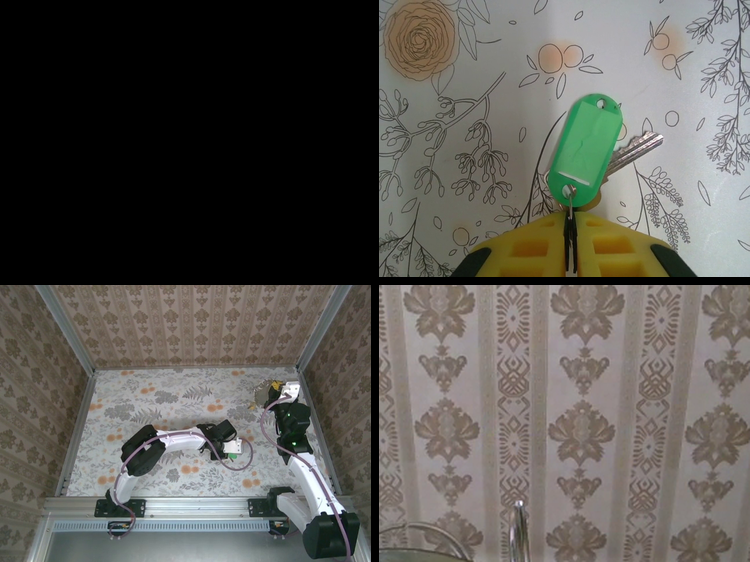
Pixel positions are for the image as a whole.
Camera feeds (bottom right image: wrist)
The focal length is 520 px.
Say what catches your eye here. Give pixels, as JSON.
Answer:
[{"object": "thin metal keyring", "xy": [518, 542]}]

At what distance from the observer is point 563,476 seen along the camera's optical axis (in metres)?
0.57

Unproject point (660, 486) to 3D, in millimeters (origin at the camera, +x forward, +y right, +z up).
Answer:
(580, 103, -68)

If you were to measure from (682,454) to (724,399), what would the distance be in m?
0.07

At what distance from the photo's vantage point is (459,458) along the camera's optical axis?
561 millimetres

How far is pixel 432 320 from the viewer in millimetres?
499

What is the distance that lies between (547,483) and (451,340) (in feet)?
0.61

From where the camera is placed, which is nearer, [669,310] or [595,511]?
[669,310]

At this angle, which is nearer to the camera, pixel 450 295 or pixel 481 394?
pixel 450 295

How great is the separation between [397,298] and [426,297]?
0.095 ft

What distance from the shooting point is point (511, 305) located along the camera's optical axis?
496 mm

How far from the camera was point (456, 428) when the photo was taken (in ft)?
1.79

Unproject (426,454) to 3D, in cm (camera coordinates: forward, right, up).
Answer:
(55.8, -15.0, -3.3)

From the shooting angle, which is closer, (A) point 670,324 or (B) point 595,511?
(A) point 670,324

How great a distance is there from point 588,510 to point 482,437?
0.477 ft

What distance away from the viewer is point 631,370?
0.53 m

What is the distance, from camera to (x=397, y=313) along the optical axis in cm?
49.6

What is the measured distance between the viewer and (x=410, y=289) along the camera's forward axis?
1.599 feet
